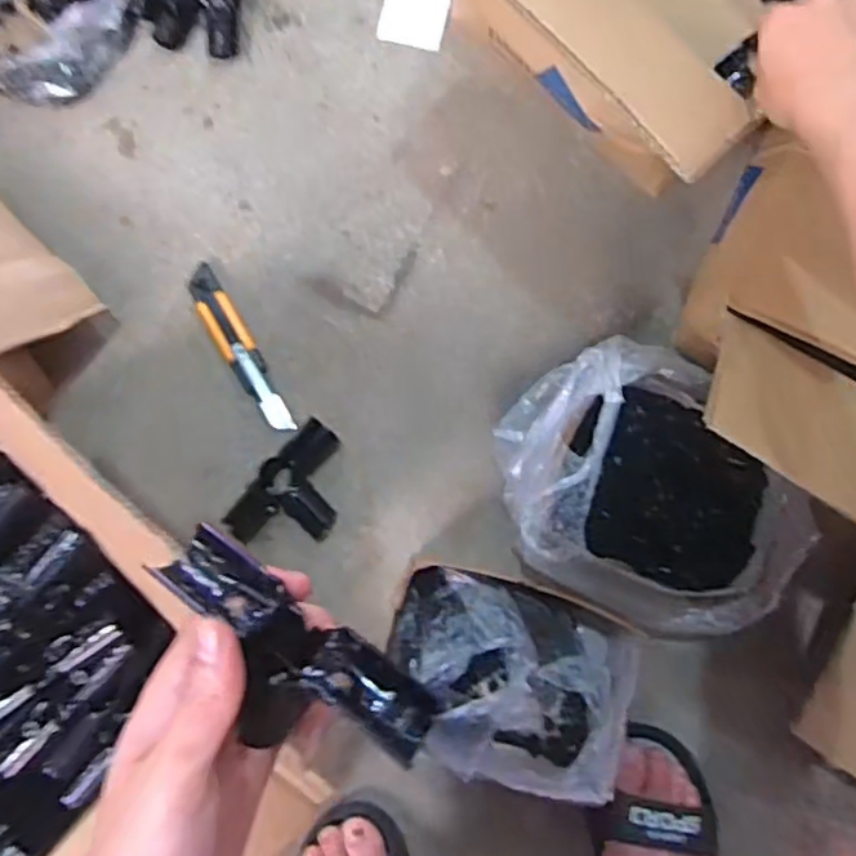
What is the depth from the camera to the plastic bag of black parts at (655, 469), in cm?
68.9
